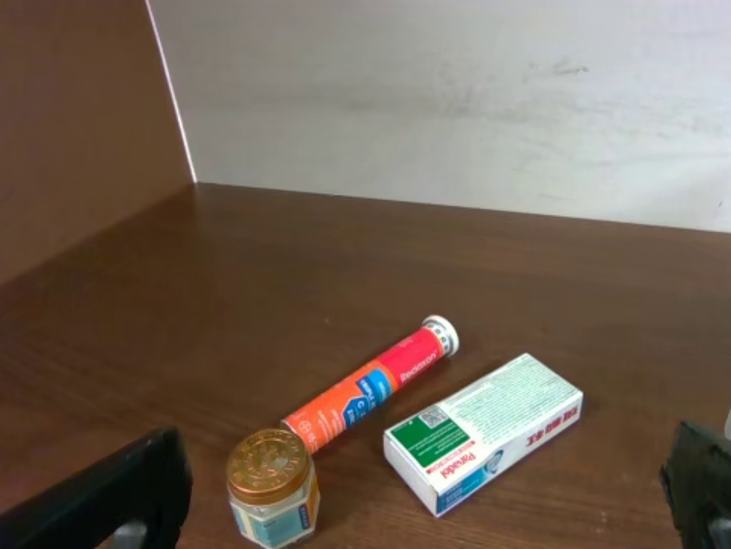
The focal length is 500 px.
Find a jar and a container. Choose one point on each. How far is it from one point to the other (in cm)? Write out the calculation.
Jar: pixel (273, 490), depth ≈ 22.9 cm
Container: pixel (347, 401), depth ≈ 31.2 cm
Difference across the image ≈ 2.9 cm
Depth difference = 31.2 - 22.9 = 8.3 cm
Distance = sqrt(difference across the image^2 + depth difference^2) = sqrt(2.9^2 + 8.3^2) = 8.8 cm
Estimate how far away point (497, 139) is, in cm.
59.2
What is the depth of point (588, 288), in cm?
46.9
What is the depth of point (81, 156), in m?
0.568
